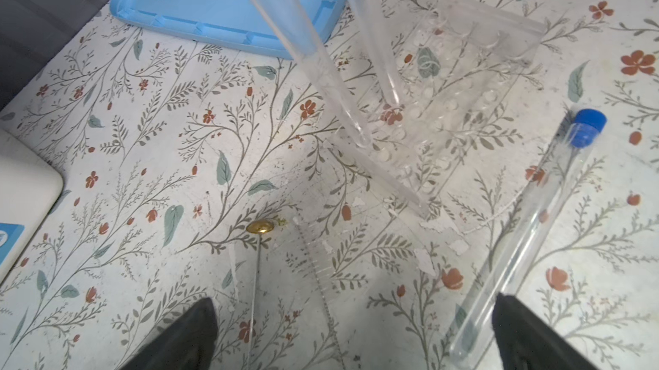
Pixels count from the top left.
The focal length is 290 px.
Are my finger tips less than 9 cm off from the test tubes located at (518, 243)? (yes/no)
No.
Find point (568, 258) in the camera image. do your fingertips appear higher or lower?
Lower.
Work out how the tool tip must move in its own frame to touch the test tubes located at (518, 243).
10.0 cm right, then 3.6 cm down, then 6.7 cm forward.
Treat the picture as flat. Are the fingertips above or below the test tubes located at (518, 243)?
Below.
